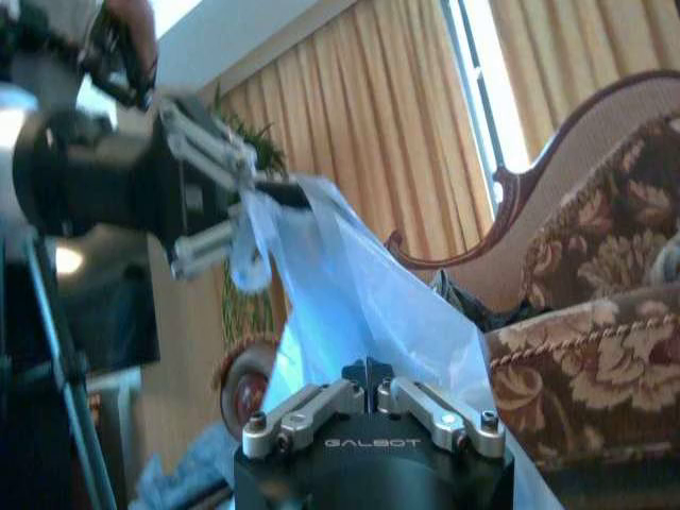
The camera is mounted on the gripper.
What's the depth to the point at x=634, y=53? About 6.7 ft
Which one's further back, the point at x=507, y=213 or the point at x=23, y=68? The point at x=507, y=213
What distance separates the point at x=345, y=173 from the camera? About 9.0 ft
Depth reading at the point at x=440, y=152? About 7.9 ft
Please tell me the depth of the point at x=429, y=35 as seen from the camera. About 8.1 ft
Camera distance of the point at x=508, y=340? About 2.6 ft
